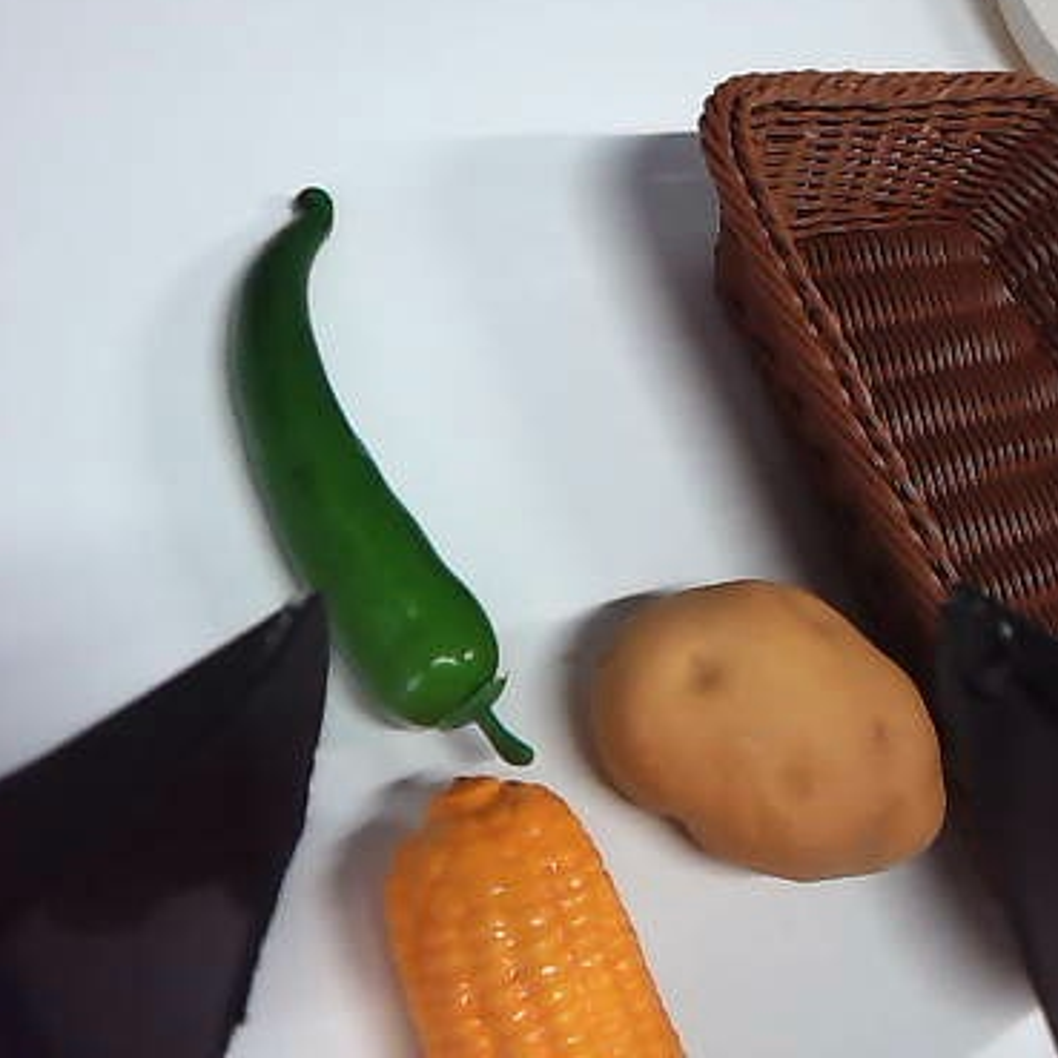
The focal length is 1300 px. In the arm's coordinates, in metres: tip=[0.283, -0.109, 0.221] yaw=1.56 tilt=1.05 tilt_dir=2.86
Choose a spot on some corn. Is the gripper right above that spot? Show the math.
Corn: pixel (529, 944)
Where the gripper would land: (227, 1002)
Gap right in the image ~ 0.048 m
Gap up in the image ~ 0.006 m
Image right, in the arm's axes = (cos(yaw), sin(yaw)) = (cos(1.56), sin(1.56)) = (0.011, 1.000)
Image up, in the arm's axes = (-sin(yaw), cos(yaw)) = (-1.000, 0.011)
Move = gap right * image right + gap up * image up = 0.048 * (0.011, 1.000) + 0.006 * (-1.000, 0.011) = (-0.005, 0.048) m
Target = tip + move = (0.283, -0.109) + (-0.005, 0.048) = (0.278, -0.061) m
Length of the move = sqrt((-0.005)**2 + 0.048**2) = 0.048 m
Lined up (within 0.02 m)? 0.048 >= 0.02, so no
